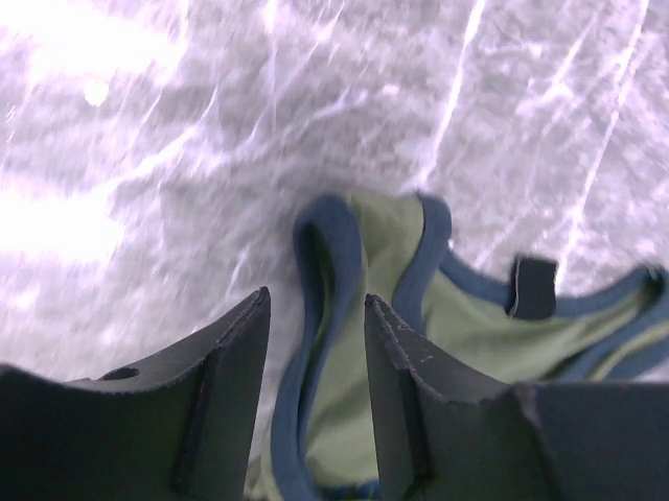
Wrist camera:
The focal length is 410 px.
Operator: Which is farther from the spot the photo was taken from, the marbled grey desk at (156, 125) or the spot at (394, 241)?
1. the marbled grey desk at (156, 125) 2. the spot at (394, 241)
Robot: 2
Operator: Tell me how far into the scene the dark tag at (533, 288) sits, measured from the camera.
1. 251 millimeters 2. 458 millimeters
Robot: 1
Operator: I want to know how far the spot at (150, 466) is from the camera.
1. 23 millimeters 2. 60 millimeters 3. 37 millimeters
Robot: 2
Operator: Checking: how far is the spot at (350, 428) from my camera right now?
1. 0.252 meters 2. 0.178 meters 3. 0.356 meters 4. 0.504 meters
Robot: 1
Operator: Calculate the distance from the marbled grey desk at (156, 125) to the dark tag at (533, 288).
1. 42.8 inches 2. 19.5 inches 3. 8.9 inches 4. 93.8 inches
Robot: 3
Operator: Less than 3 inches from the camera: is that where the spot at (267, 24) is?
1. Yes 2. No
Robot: 2
